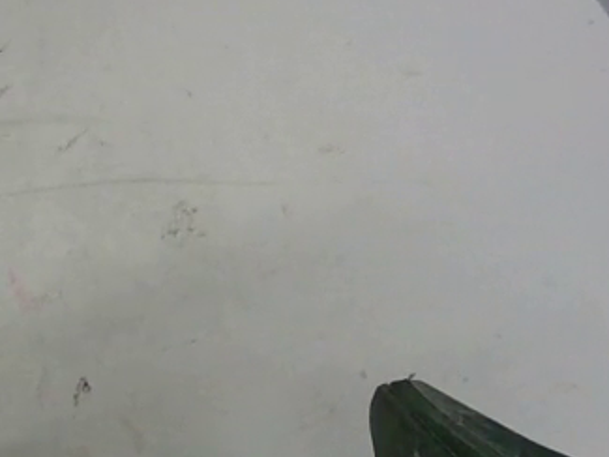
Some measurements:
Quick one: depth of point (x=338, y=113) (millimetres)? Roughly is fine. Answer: 262 mm.
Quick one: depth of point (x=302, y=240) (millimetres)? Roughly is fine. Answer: 234 mm.
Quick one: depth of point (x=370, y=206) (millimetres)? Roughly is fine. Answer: 247 mm.
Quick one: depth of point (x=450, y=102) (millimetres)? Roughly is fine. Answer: 278 mm.
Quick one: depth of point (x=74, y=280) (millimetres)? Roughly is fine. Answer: 207 mm.
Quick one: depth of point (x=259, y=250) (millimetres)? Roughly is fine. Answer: 229 mm.
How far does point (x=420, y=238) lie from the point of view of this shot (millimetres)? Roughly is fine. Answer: 246 mm.
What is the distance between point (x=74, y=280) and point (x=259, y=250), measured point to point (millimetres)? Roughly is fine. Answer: 52 mm.
